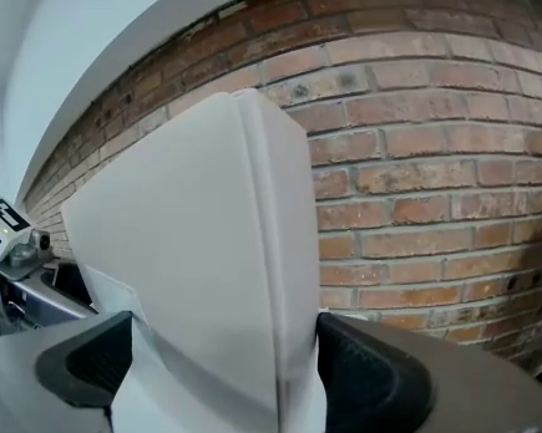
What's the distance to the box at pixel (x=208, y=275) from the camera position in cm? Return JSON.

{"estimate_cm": 5.2}

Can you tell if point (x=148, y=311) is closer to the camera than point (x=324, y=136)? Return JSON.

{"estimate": true}

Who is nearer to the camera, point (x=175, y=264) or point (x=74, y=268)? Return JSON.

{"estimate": "point (x=175, y=264)"}

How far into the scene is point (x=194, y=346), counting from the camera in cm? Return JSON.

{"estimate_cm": 6.1}

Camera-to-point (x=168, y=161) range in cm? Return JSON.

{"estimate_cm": 5.0}

